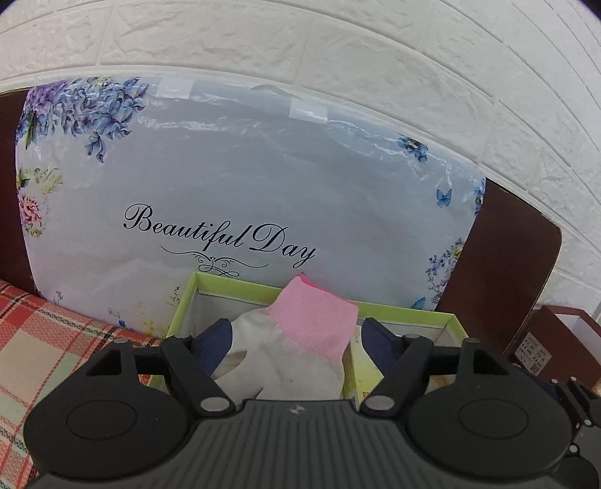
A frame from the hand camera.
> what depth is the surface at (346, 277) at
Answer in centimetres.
About 25.4 cm.
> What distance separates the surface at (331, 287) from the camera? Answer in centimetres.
The camera is 25.7 cm from the surface at (331, 287).
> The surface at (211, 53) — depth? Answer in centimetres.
It's about 18.0 cm away.
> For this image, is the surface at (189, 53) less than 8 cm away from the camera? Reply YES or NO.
NO
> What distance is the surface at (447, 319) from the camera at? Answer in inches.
Estimated at 10.8 in.
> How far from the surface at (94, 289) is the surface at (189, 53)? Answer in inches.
Estimated: 10.0 in.
